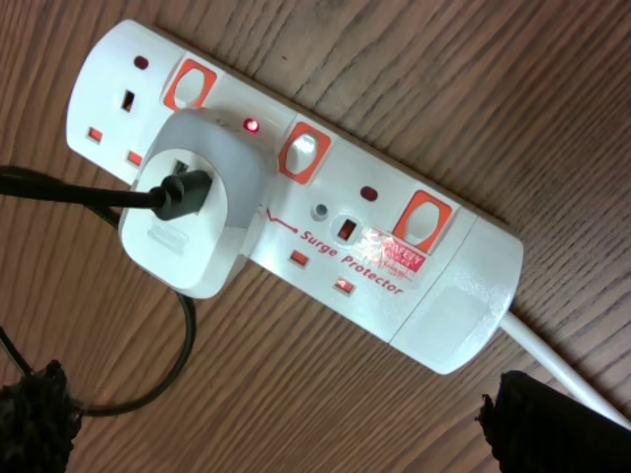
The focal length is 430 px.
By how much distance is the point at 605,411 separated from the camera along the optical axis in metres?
0.188

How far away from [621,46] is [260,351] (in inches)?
8.01

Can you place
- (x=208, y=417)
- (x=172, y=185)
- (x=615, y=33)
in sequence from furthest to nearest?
(x=208, y=417) → (x=615, y=33) → (x=172, y=185)

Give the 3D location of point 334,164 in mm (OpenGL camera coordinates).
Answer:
(7, 28, -168)

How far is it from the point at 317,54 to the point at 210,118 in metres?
0.061

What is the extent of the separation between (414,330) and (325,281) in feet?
0.136

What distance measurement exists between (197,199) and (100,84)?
3.30 inches

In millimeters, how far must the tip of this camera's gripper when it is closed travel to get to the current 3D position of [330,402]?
146

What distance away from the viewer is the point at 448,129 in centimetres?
17.7

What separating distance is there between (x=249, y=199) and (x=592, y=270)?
14.4cm

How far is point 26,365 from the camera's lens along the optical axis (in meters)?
0.278

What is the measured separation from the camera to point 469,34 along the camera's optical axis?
6.51 inches

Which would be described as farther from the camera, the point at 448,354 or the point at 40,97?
the point at 40,97

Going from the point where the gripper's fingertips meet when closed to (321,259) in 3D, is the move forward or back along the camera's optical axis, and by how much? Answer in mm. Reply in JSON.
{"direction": "forward", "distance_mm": 83}

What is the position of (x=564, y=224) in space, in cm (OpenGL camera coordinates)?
(10.1, 0.5, -17.8)

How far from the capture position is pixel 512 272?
0.164 metres

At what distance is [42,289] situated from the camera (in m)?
0.254

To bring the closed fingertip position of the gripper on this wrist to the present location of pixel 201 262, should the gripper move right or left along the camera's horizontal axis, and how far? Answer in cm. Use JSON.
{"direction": "left", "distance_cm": 3.6}

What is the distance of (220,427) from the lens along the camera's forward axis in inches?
10.02

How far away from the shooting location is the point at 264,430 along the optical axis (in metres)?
0.247

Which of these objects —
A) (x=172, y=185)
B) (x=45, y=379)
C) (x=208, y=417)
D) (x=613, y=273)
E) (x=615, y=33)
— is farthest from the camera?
(x=208, y=417)

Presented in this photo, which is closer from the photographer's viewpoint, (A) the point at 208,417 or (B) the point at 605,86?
(B) the point at 605,86

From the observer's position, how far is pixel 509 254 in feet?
0.537

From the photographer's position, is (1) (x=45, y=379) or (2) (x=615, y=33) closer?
(1) (x=45, y=379)

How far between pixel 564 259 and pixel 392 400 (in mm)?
105

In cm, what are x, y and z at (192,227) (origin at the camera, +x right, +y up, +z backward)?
(-4.4, 0.3, -14.9)

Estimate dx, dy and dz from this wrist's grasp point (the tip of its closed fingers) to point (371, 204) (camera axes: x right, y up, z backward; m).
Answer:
(0.027, 0.047, -0.073)
